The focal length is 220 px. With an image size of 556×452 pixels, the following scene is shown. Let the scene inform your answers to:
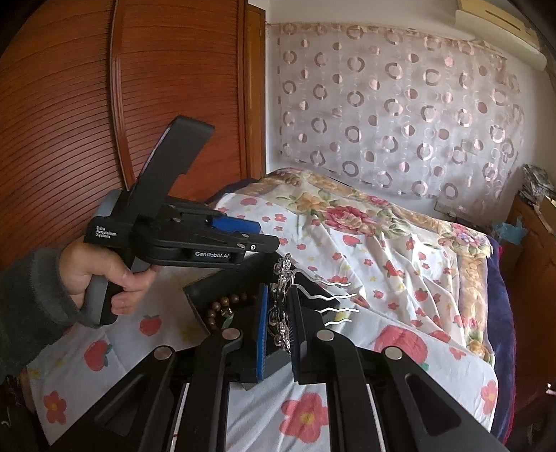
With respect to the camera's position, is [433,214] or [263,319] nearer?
[263,319]

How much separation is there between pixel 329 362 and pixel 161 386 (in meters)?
0.057

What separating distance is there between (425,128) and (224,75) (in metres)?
1.493

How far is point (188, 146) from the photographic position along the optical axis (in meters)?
0.132

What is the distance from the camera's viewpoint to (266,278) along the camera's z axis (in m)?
0.297

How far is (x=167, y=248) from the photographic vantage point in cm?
13.0

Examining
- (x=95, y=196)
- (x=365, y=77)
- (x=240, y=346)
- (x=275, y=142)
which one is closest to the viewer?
(x=240, y=346)

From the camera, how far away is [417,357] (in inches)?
7.67

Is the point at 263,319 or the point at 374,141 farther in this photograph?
the point at 374,141

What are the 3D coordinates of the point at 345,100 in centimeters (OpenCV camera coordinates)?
(57.1, -107.7, 161.0)

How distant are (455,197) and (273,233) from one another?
162.0cm

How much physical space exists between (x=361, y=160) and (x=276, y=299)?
1.930 m

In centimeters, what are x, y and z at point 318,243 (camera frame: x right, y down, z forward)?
(15.4, 6.5, 82.5)

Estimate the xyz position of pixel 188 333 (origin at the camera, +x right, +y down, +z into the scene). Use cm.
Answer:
(-11.2, 13.3, 23.6)

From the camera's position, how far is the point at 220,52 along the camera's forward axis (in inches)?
32.82

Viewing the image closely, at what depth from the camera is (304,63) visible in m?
1.601

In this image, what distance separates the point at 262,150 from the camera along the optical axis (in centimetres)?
220.4

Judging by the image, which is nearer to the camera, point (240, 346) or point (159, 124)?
point (240, 346)

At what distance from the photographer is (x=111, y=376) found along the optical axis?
16.2 centimetres

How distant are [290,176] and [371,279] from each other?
80.2 cm

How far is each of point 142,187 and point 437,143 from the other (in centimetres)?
192.3

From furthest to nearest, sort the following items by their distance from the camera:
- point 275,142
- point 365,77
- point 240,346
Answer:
point 275,142 → point 365,77 → point 240,346

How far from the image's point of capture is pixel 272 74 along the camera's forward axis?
5.939 feet
